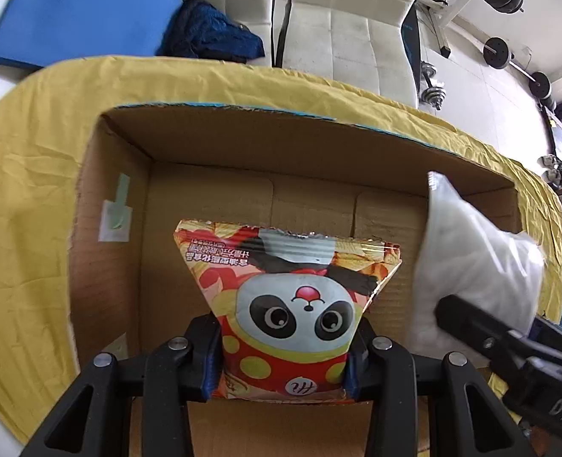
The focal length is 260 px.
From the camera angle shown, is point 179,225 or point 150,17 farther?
point 150,17

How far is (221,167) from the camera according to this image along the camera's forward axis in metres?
0.23

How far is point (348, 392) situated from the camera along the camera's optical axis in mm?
68

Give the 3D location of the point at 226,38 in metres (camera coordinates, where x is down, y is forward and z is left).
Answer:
(-0.461, 0.504, 0.132)

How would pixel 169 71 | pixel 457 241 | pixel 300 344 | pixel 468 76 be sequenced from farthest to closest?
pixel 468 76 > pixel 169 71 > pixel 457 241 > pixel 300 344

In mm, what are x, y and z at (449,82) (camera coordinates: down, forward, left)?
(-863, 1135, -1006)

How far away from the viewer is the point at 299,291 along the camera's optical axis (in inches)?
3.07

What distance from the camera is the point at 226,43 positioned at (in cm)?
50.7

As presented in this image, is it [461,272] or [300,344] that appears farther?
[461,272]

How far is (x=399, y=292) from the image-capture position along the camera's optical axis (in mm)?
247

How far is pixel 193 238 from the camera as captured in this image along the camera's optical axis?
0.09 metres

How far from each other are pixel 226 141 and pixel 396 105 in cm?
28.7

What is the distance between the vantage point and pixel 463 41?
122.2cm

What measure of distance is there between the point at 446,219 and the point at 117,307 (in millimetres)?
230

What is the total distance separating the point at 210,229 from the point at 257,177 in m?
0.15

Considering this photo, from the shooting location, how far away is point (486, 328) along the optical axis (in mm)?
81

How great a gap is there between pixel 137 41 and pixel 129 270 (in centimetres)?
51.0
